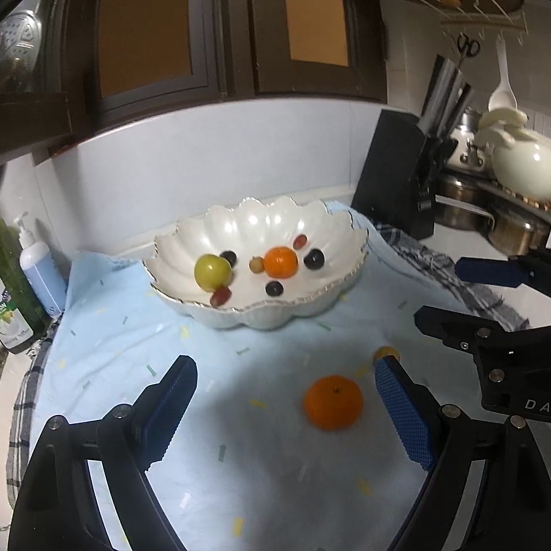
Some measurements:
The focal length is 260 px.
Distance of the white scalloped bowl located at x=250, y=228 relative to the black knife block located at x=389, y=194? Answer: approximately 9.8 inches
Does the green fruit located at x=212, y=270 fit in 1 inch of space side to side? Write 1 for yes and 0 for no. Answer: 0
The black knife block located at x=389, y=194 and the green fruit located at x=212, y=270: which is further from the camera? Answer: the black knife block
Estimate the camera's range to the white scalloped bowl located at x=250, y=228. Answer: approximately 16.6 inches
